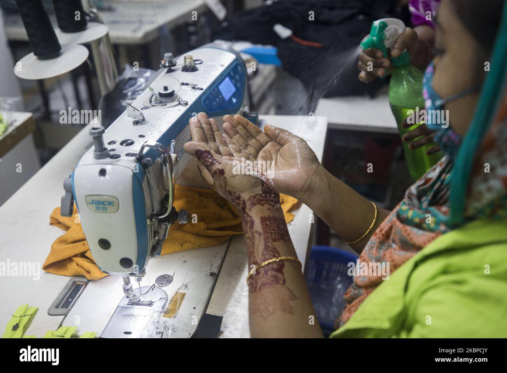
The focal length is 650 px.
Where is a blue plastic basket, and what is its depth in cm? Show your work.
Pixel: (328, 283)
Endpoints: (326, 335), (330, 247)
Span in the image = sqrt((330 - 326)^2 + (335 - 247)^2) = 88 px
Physical span ≈ 18.9 cm
Depth = focal length * physical span / span in the image = 650 * 18.9 / 88 = 139.6 cm
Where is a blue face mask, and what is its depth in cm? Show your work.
Pixel: (437, 105)
Endpoints: (429, 64), (451, 158)
Span in the image = sqrt((451 - 429)^2 + (158 - 64)^2) = 97 px
Physical span ≈ 11.4 cm
Depth = focal length * physical span / span in the image = 650 * 11.4 / 97 = 76.4 cm
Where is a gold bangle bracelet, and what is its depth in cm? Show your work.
Pixel: (272, 261)
Endpoints: (246, 276), (296, 258)
Span in the image = sqrt((296 - 246)^2 + (276 - 258)^2) = 53 px
Physical span ≈ 6.9 cm
Depth = focal length * physical span / span in the image = 650 * 6.9 / 53 = 84.6 cm
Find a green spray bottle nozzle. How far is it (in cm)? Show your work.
Pixel: (387, 39)
Endpoints: (377, 20), (400, 66)
Span in the image = sqrt((400 - 377)^2 + (66 - 20)^2) = 51 px
Physical span ≈ 8.4 cm
Depth = focal length * physical span / span in the image = 650 * 8.4 / 51 = 107.1 cm
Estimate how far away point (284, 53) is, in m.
1.661
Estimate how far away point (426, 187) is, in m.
0.813
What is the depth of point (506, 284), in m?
0.710
